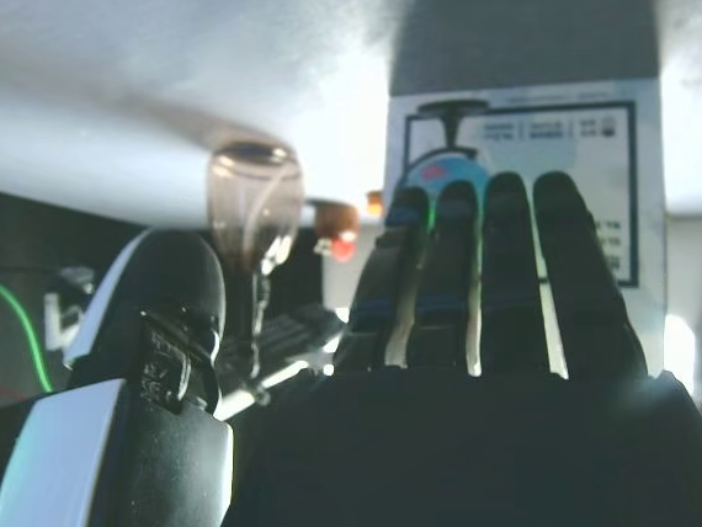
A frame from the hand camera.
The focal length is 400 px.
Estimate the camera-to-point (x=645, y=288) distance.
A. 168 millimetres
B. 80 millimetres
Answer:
A
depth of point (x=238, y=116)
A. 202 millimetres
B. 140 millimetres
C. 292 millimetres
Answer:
C
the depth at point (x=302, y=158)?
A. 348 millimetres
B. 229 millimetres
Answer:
A
